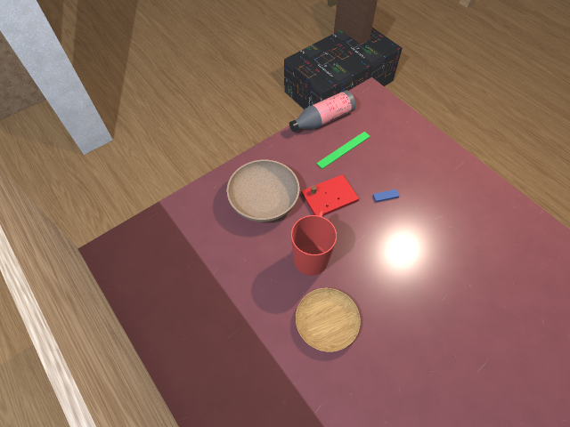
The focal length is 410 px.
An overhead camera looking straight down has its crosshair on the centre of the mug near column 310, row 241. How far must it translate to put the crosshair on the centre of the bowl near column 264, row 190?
~20.3 centimeters
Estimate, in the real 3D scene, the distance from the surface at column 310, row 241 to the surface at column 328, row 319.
~18.4 centimeters
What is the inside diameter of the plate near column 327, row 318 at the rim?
~13.3 centimeters
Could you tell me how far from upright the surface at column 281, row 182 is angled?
~60 degrees
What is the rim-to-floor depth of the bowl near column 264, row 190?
~4.4 centimeters
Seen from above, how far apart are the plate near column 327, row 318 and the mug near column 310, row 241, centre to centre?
~14.7 centimeters
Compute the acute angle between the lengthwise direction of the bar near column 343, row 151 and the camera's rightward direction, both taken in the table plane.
~39 degrees
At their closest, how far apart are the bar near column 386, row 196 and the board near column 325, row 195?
~4.0 centimeters
